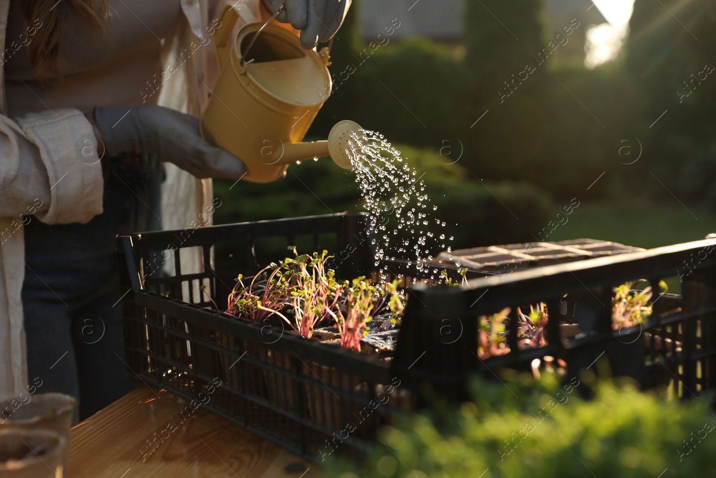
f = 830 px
Q: depth of the black plastic crate near (253, 351)
Answer in metres. Round it. Leave out the unit.
A: 0.78
Q: Measure the width of the watering can body from the image. Answer in metres. Round it. Leave out the unit.
A: 0.15
Q: What would a ruler say the watering can body is, lengthwise (metres)? Round it. Leave out the unit.
A: 0.22
Q: Where along the depth axis is the blue jeans, counting from the camera (metres)? Round it. Leave out the unit.
A: 1.08
